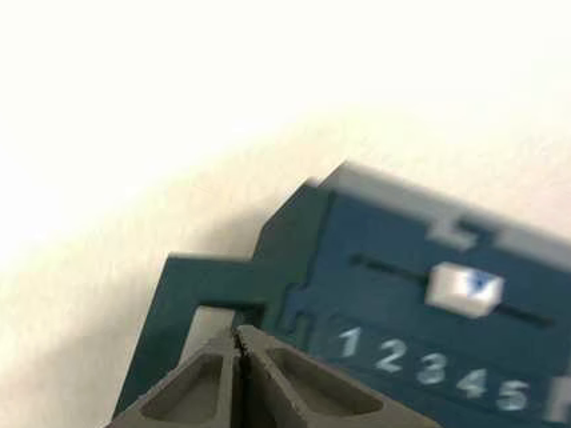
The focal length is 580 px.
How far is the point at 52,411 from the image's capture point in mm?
245

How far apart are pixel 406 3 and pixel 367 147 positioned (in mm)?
88

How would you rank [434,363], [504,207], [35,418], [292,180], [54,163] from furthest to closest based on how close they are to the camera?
1. [504,207]
2. [292,180]
3. [54,163]
4. [35,418]
5. [434,363]

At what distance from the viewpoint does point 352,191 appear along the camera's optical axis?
0.685ft

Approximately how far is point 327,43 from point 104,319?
186 mm

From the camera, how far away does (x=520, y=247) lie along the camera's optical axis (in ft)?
0.718

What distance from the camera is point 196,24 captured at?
306 millimetres

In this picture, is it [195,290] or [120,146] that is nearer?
[195,290]

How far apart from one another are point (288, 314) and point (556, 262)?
0.329ft

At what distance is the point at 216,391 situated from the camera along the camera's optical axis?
0.098 metres

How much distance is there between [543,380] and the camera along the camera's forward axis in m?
0.209

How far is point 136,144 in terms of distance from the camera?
28.3 cm

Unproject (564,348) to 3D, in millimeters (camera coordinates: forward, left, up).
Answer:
(214, -96, -48)

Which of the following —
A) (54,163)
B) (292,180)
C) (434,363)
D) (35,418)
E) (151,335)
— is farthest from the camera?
(292,180)

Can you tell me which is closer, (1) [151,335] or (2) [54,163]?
(1) [151,335]

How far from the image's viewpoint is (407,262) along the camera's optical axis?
0.206 m

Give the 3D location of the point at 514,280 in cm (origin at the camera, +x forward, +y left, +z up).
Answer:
(21.5, -7.9, -2.4)

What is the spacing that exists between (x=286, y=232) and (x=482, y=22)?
0.678 feet

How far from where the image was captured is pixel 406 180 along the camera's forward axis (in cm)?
31.3

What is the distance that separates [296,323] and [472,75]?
0.207m

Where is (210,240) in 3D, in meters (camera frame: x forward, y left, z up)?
(0.281, 0.037, -0.013)

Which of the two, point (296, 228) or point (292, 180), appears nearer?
point (296, 228)

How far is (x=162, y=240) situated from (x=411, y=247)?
123 mm
